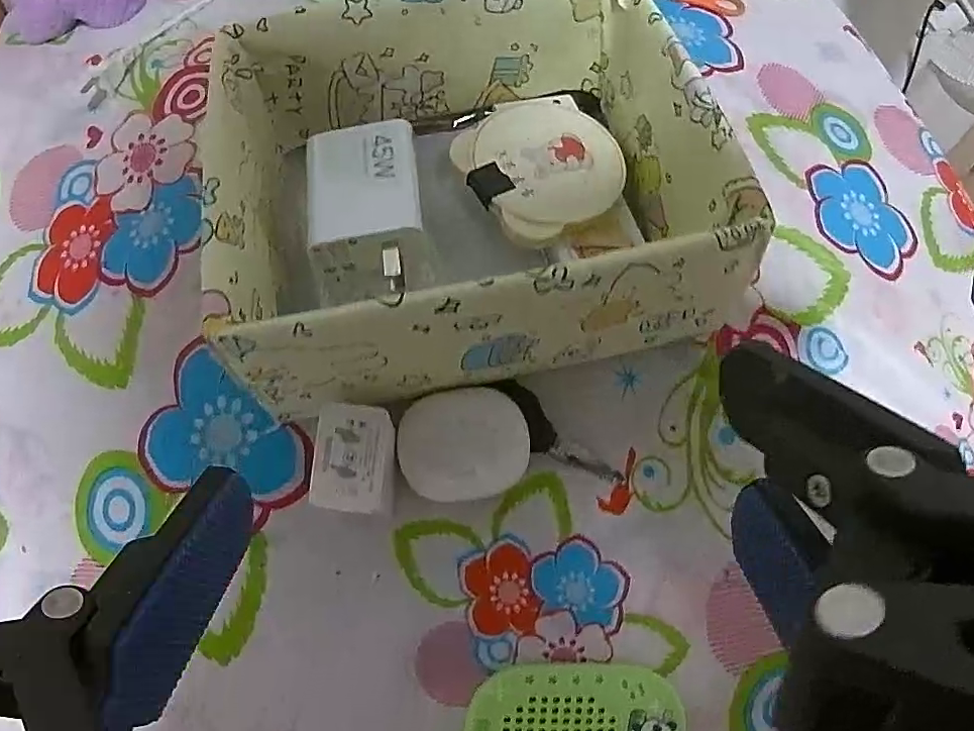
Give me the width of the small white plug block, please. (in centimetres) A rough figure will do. Measured across, the small white plug block comes to 3 cm.
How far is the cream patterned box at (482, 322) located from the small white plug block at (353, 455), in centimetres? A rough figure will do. Measured point to point, the cream patterned box and the small white plug block are 7 cm apart.
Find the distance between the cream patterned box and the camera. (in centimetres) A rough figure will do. The camera is separated from the cream patterned box by 20 cm.
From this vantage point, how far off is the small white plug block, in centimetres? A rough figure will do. Measured from the camera, the small white plug block is 22 cm away.
